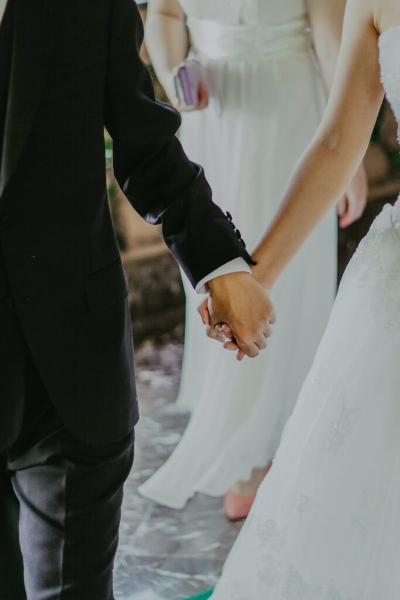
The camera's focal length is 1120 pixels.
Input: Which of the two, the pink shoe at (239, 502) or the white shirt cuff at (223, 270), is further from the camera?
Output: the pink shoe
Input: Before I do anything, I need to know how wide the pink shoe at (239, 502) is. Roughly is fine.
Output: 3 inches
